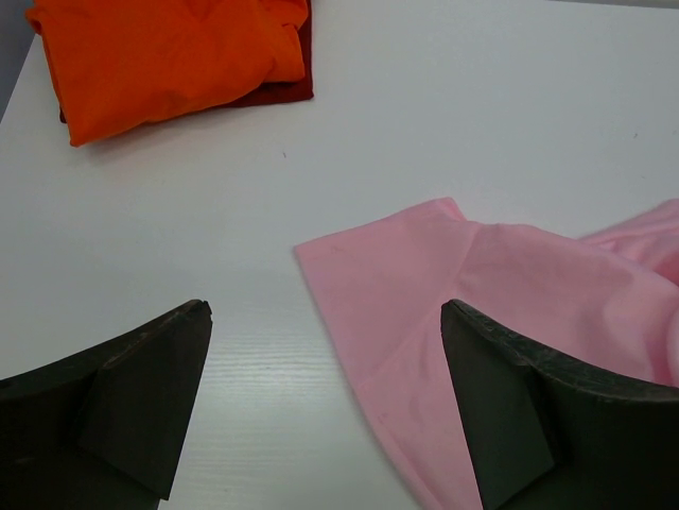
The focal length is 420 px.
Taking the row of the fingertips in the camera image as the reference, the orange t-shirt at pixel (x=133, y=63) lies above it.
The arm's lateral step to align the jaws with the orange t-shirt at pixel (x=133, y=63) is 17.7 centimetres to the left.
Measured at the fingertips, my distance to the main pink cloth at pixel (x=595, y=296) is 29.9 centimetres.
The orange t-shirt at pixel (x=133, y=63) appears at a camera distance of 36.1 centimetres.
